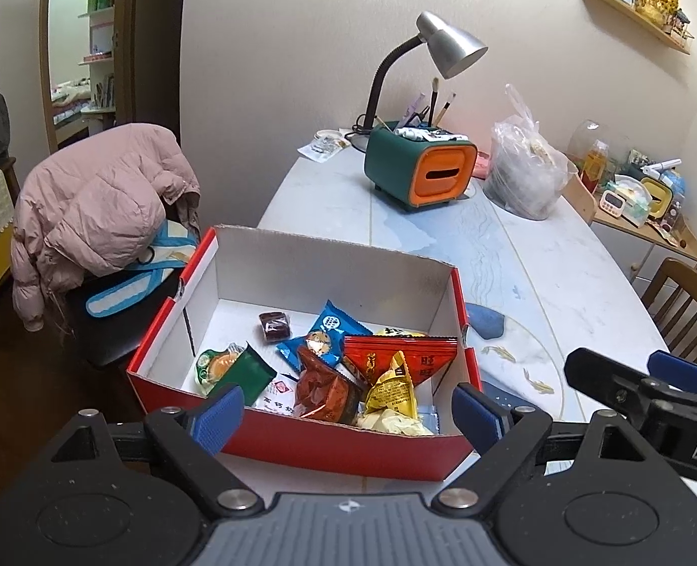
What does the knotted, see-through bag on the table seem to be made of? It seems to be made of thin clear plastic.
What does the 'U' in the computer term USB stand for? Universal
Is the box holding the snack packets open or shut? The box is open at the top.
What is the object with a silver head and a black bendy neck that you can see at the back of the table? It is a desk lamp.
Tell me the distance from the viewpoint to the red cardboard box at pixel (301, 436). 257mm
Estimate the distance from the camera to the marbled worktop at pixel (578, 285). 624mm
